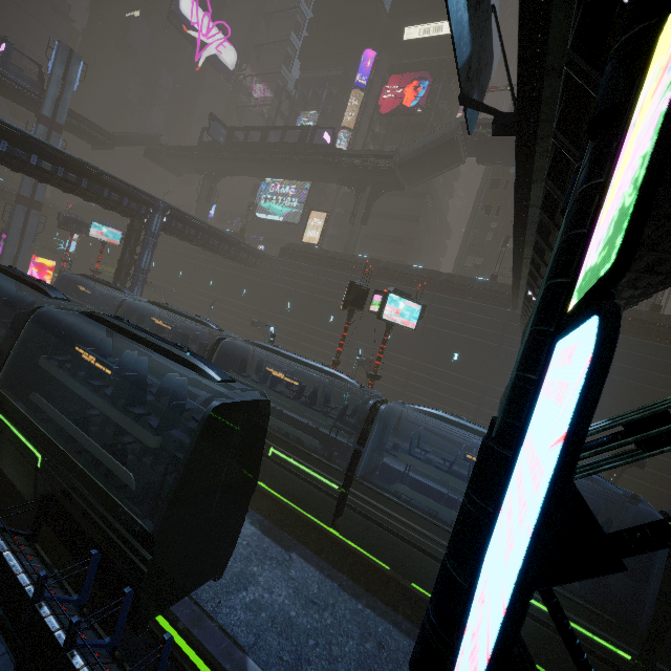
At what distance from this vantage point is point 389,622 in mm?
10102

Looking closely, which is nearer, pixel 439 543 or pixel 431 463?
pixel 439 543

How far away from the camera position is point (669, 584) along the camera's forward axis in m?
8.27

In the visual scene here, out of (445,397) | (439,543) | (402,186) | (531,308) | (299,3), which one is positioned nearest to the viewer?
(439,543)

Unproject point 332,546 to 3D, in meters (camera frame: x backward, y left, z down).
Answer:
(-12.70, 0.10, 8.00)

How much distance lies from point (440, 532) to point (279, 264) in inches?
1232

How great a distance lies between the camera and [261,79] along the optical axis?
63.6 meters

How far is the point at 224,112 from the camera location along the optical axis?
6650 centimetres

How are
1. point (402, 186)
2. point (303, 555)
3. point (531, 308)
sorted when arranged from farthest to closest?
point (402, 186) > point (531, 308) > point (303, 555)

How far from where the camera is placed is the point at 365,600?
10.6m

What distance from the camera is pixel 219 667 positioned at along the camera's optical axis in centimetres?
684

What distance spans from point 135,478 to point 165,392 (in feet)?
7.68

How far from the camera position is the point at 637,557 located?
358 inches

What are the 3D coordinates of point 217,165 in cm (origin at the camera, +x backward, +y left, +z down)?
(-4712, 1657, -2393)

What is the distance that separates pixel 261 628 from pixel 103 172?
27.3 m

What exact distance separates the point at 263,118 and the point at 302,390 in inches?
2576

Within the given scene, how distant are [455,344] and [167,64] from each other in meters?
92.3

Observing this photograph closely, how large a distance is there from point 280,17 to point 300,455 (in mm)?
82230

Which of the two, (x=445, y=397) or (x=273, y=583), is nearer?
(x=273, y=583)

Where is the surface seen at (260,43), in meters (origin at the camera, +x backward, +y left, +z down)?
(-63.97, 14.29, -55.67)

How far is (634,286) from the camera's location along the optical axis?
28.0ft

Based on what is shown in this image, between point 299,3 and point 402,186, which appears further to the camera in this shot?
point 299,3

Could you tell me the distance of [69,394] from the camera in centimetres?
1161
